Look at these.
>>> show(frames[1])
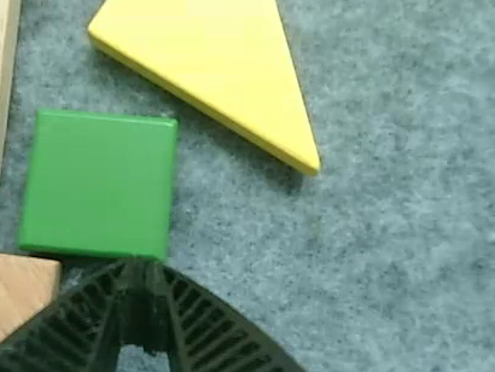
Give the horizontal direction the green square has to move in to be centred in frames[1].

Right.

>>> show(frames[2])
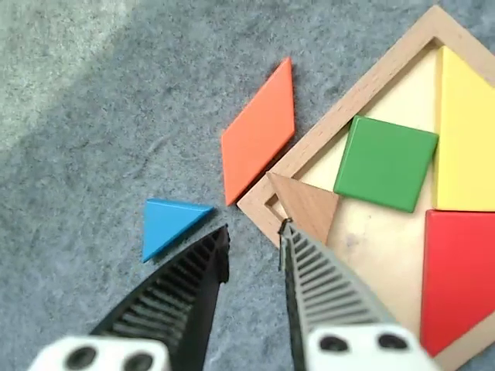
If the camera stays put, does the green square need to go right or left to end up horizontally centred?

Left.

